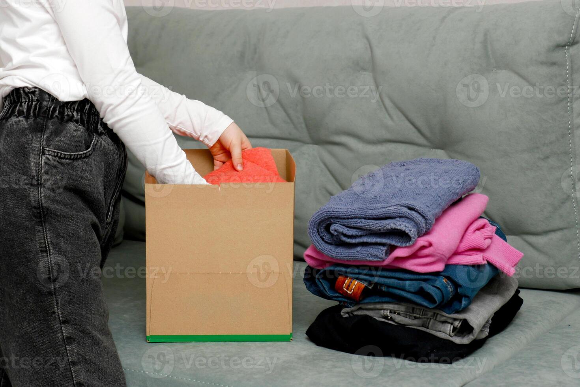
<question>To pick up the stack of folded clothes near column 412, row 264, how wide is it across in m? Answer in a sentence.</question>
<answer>That'd be about 0.34 m.</answer>
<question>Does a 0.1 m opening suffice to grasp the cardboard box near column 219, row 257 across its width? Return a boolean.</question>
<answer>False</answer>
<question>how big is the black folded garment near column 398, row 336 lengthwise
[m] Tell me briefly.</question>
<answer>Maybe 0.33 m.</answer>
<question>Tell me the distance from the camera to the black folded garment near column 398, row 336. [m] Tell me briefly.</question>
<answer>1.43 m or so.</answer>
